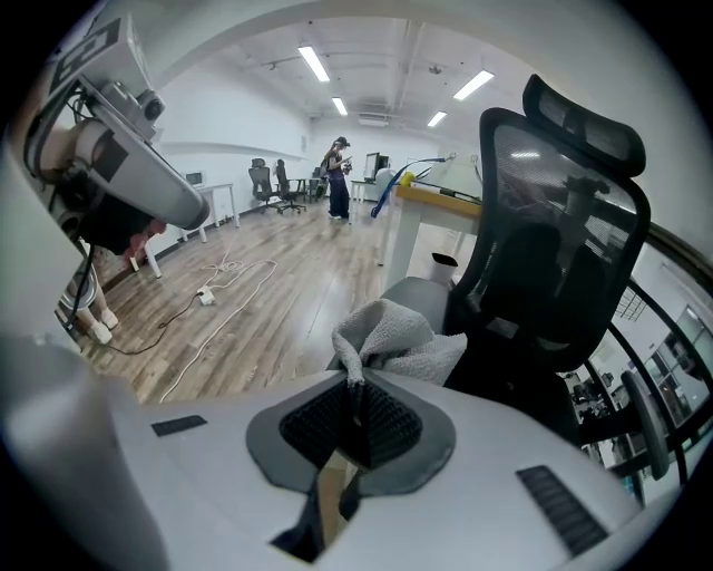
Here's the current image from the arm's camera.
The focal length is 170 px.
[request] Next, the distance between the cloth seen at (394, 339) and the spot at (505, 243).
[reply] I'd say 34.7 cm.
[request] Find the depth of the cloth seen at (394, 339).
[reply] 11.3 cm, roughly.
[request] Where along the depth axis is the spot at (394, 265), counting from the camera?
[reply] The camera is 45.1 cm from the spot at (394, 265).
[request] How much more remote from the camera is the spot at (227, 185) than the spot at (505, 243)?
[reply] Around 175.6 cm, I think.
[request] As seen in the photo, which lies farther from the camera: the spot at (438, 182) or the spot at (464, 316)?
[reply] The spot at (438, 182) is deeper.
